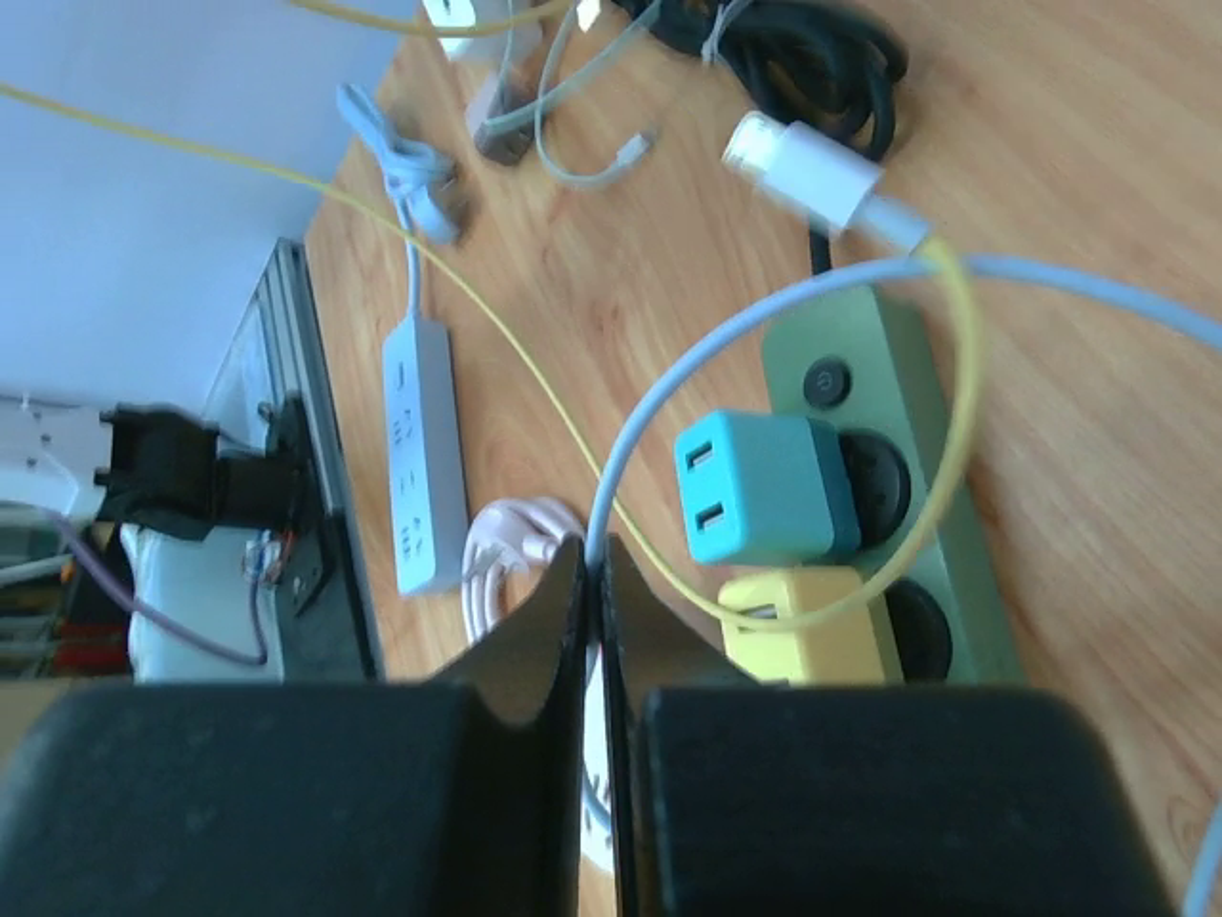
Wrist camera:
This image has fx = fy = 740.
The white power strip @ (430, 520): how long (centimetres)? Round it.
Answer:
It's about 17cm long.
Estimate the distance between the camera and the yellow socket block @ (846, 650). Report lengths in centimetres. Round it.
Answer:
Depth: 18cm.
Estimate depth: the white power strip @ (430, 520). Report lengths in centimetres. Round it.
Answer:
The camera is 41cm from the white power strip @ (430, 520).
